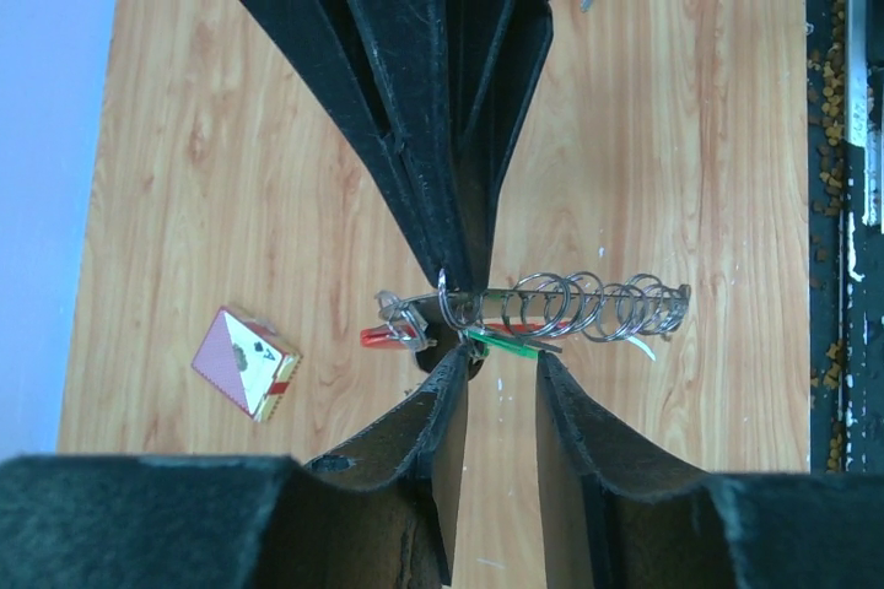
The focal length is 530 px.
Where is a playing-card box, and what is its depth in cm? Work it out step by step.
Location: (246, 361)
Edge pixels: (226, 394), (267, 323)
Span in pixels = sqrt((267 - 226)^2 + (394 - 323)^2) = 82 px
Real span ≈ 7.1 cm
Depth = focal length * real span / span in pixels = 530 * 7.1 / 82 = 45.9 cm
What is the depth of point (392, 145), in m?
0.12
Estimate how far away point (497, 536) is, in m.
0.40
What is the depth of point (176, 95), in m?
0.56
